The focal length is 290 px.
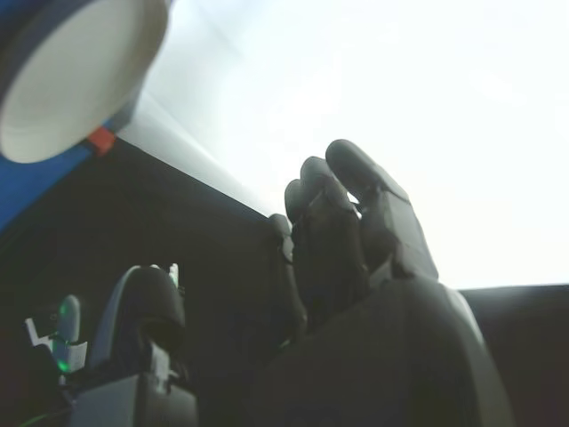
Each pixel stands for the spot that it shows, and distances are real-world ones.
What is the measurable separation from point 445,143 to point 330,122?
8.29 inches

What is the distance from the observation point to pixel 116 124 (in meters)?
0.566

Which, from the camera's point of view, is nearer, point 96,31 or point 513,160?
point 96,31

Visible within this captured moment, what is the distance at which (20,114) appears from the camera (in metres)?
0.255

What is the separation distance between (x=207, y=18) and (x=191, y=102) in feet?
0.502

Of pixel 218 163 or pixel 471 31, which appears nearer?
pixel 471 31

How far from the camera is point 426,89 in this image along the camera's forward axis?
1.507ft

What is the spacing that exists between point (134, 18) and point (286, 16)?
20.3 cm

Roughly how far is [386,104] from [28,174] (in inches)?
20.13

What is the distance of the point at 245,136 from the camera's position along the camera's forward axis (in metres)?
0.575

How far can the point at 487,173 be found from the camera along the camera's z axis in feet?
1.821

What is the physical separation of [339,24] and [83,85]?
1.089 feet

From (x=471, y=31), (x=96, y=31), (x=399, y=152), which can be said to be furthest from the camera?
(x=399, y=152)

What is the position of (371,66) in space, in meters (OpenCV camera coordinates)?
(0.102, -0.245, 0.445)

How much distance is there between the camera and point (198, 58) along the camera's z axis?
0.473 meters

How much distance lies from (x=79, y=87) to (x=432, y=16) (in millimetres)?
441

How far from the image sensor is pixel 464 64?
1.390ft

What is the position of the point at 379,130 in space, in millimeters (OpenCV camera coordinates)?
(134, -174, 524)

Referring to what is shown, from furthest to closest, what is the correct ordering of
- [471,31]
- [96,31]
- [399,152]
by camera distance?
[399,152] → [471,31] → [96,31]

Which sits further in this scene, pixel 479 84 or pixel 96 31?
pixel 479 84

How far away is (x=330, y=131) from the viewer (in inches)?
21.19

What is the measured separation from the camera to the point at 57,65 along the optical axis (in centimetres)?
26.4

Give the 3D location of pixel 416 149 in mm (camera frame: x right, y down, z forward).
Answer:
(207, -143, 542)
